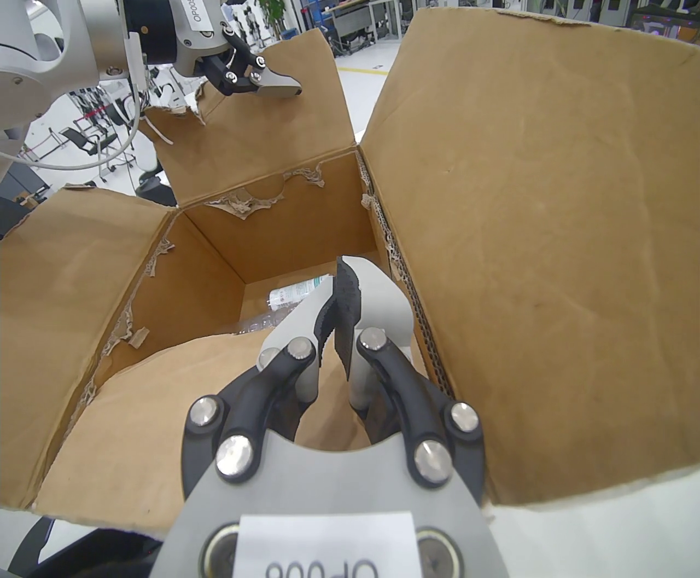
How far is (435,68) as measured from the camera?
0.188 metres

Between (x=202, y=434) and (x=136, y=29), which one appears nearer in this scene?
(x=202, y=434)

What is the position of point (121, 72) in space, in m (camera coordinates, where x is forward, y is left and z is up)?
(0.191, 0.168, 0.167)

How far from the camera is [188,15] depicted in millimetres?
192

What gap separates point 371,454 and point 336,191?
1.020 feet

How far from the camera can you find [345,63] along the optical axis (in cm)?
373.7

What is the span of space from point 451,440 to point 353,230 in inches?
13.12

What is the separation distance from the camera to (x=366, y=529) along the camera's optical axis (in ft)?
0.162

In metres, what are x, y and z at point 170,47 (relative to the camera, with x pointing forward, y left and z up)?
(0.194, 0.131, 0.190)

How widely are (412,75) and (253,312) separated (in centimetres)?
33.8

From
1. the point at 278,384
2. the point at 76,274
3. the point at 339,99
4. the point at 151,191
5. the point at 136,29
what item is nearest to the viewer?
the point at 278,384

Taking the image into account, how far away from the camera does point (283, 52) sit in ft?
0.861

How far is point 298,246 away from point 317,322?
0.293 metres

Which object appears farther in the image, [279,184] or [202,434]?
[279,184]

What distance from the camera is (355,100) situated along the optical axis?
2622 mm

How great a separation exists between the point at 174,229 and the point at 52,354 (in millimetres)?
166

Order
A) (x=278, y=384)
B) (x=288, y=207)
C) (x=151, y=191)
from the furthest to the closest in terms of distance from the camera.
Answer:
(x=151, y=191)
(x=288, y=207)
(x=278, y=384)

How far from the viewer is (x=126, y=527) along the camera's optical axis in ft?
0.364

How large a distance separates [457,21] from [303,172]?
0.195 metres

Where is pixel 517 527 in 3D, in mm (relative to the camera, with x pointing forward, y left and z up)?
(177, -135, -179)

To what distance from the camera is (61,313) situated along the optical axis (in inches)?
7.86

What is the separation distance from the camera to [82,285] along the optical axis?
0.218 meters

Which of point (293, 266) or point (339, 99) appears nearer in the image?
point (339, 99)
